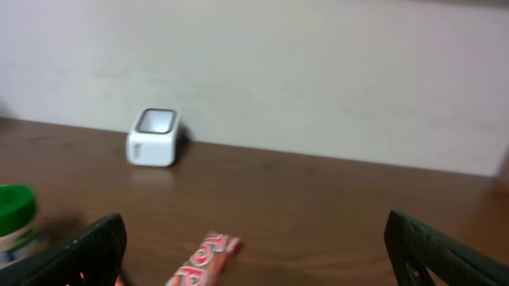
**Which way in the image would the jar at (21, 241) need to slide to cover the orange packet at (199, 272), left or right?**
right

**Which sideways nudge to the orange packet at (199, 272) is the risky one with the jar at (21, 241) nearby, right or left from the camera's view?**
left

